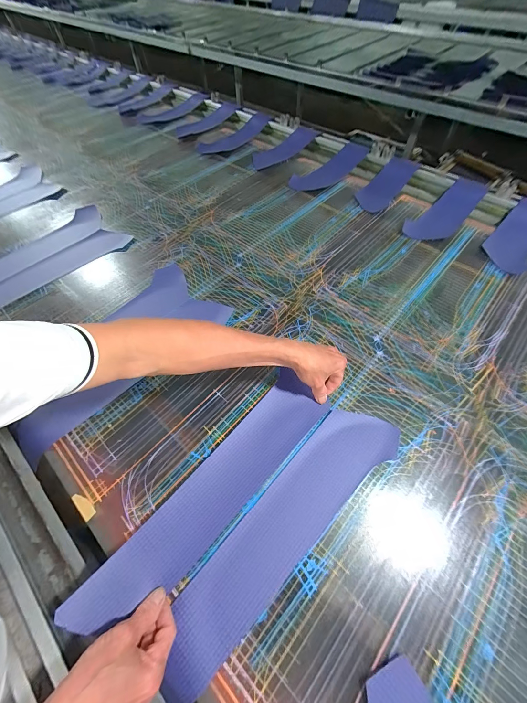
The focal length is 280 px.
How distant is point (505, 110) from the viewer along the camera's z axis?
3.475 feet

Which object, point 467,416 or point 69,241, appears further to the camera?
point 69,241

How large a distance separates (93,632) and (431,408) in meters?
0.555

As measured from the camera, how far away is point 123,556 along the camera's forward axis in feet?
1.174

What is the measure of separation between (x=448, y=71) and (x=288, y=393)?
5.791 feet

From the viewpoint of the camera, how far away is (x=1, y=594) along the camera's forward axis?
361 mm

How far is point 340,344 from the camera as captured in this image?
556 millimetres

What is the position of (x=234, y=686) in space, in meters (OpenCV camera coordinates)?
(-0.033, 0.380, 0.313)

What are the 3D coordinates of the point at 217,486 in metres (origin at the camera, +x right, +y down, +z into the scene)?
(-0.070, 0.207, 0.421)

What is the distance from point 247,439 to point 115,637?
26.3 cm

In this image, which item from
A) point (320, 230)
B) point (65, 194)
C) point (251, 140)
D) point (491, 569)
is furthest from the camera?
point (251, 140)

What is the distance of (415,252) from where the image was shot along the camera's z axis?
675 mm

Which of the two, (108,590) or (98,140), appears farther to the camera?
(98,140)

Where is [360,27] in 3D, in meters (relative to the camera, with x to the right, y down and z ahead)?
(0.520, -1.742, 1.485)

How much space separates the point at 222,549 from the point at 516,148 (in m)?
2.390

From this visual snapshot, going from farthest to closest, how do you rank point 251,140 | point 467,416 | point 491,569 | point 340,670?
point 251,140
point 467,416
point 491,569
point 340,670

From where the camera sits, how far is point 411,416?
474mm

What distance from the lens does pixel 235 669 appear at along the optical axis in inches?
12.62

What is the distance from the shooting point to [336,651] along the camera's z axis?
1.074 ft

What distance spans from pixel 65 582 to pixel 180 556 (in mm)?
154

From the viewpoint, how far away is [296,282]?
0.649 metres

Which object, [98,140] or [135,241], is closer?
[135,241]

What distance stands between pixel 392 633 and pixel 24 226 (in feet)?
3.964
